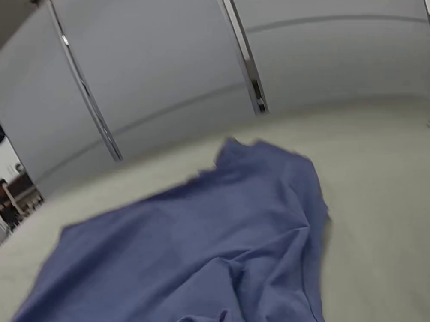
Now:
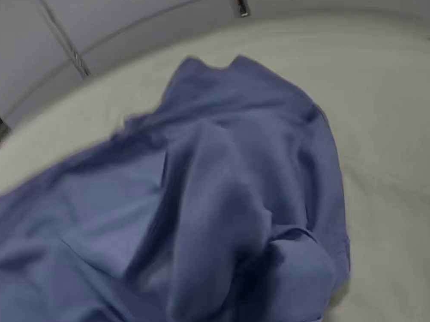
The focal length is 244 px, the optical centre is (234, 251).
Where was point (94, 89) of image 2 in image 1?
[135, 192]
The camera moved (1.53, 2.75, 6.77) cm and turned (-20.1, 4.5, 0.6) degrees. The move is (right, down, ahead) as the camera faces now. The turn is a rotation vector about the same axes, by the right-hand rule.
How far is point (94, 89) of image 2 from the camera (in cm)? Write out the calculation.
In image 1: (135, 192)
Lens distortion: too large to triangulate
Depth by eye ≈ 42.9 cm
